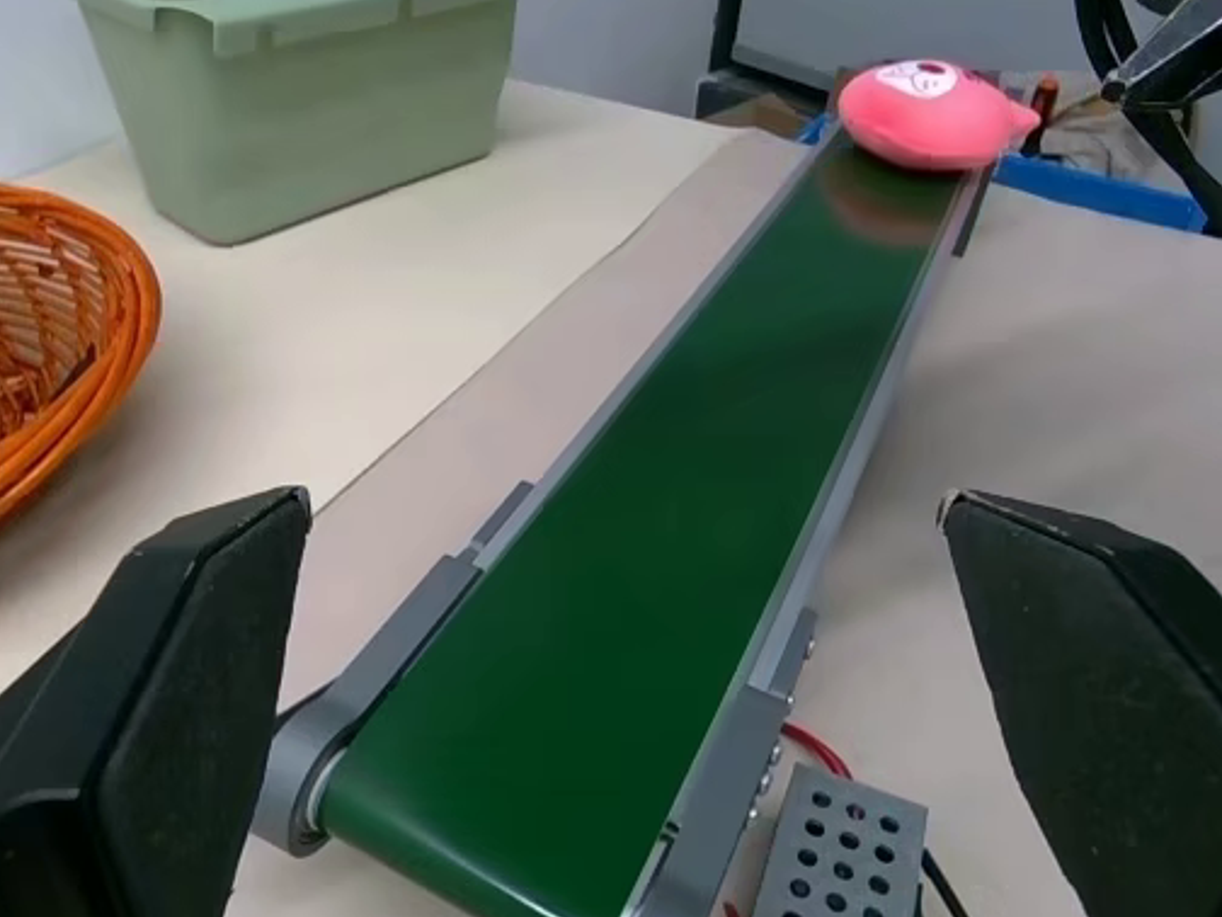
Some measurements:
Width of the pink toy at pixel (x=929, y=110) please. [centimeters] 6.3 cm
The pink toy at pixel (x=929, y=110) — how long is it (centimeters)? 9.8 cm
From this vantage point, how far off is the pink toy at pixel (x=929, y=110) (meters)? 0.514 m
